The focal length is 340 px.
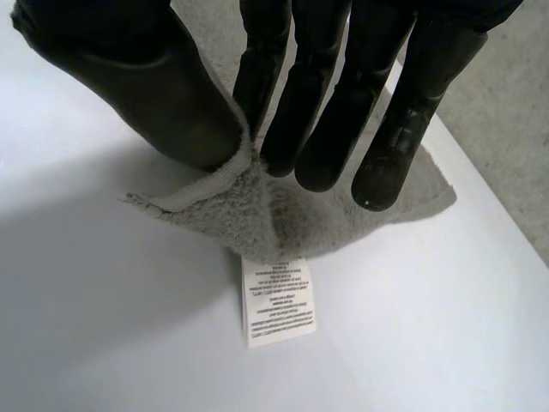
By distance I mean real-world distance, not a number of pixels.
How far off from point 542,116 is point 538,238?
0.204 metres

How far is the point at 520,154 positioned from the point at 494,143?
0.042 meters

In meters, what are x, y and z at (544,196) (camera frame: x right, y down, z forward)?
(0.450, -0.010, 0.551)

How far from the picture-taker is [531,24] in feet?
1.642

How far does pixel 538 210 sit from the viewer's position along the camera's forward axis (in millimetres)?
562

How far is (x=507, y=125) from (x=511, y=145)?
34 mm

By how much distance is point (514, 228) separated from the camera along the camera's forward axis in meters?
0.562

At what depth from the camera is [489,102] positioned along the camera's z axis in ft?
1.831

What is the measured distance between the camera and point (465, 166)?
1.875ft

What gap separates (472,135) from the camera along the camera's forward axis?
0.587 metres

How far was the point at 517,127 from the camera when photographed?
54.6 centimetres

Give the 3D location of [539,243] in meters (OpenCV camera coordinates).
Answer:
(0.460, 0.069, 0.573)

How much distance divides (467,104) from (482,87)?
33 millimetres

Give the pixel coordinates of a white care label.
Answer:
(280, 300)

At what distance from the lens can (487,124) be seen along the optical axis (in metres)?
0.568
